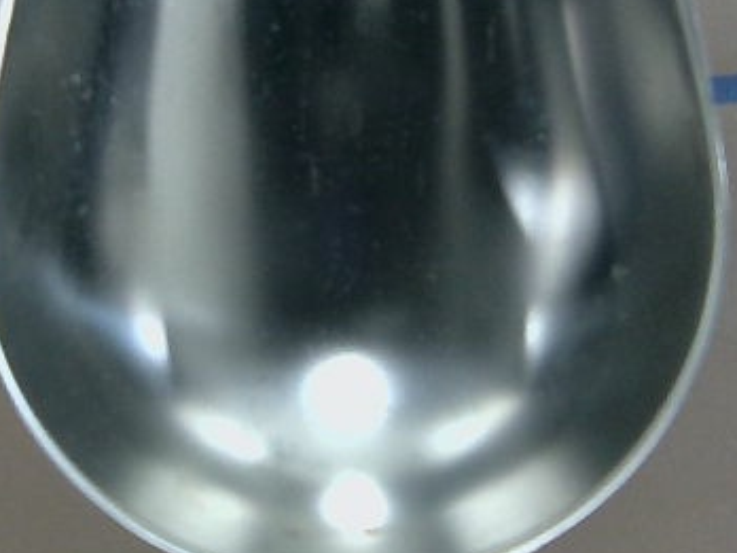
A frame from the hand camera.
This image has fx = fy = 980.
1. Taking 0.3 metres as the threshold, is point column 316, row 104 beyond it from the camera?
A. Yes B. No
B
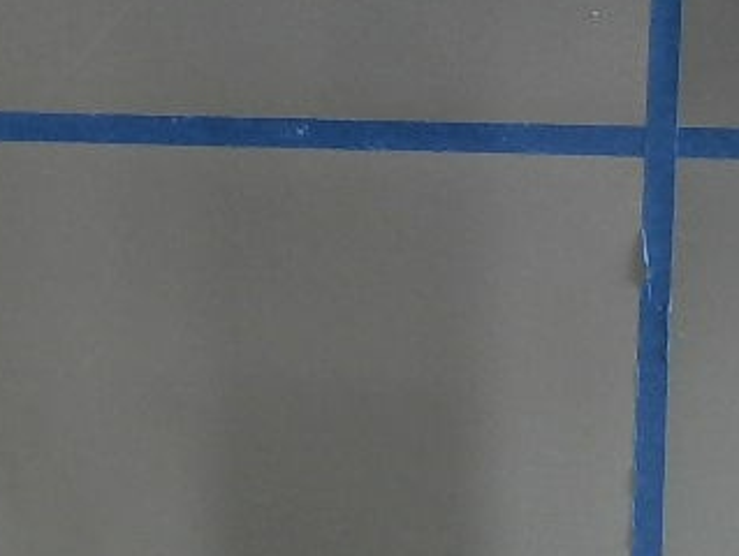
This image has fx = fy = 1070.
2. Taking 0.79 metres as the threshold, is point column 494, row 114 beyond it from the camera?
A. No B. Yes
A
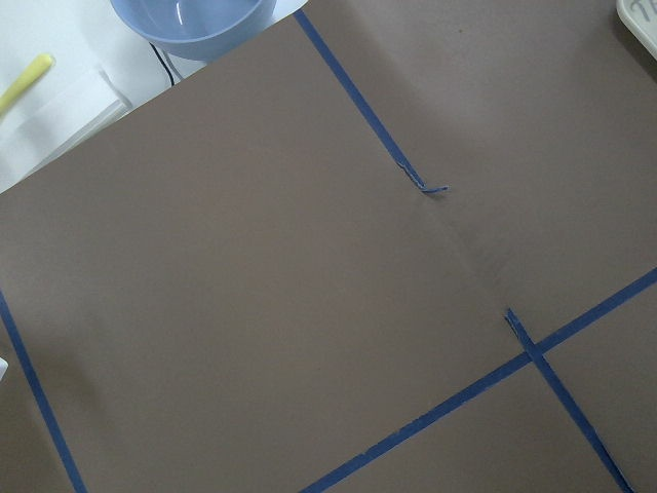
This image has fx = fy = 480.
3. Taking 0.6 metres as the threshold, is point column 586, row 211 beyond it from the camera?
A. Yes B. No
B
